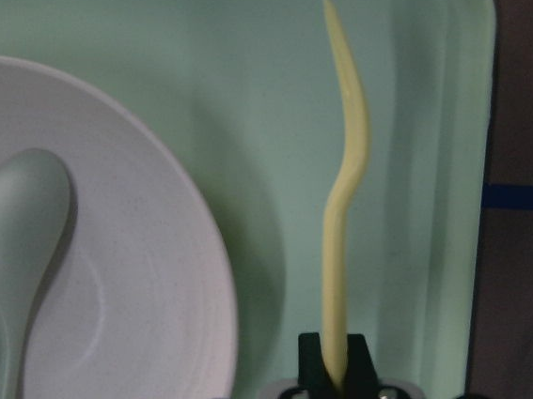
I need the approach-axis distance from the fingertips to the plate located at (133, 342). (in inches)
approx. 1.0 in
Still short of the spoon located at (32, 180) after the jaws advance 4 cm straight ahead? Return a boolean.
false
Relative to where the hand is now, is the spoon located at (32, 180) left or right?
left
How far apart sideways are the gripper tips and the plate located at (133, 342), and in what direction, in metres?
0.084 m to the left
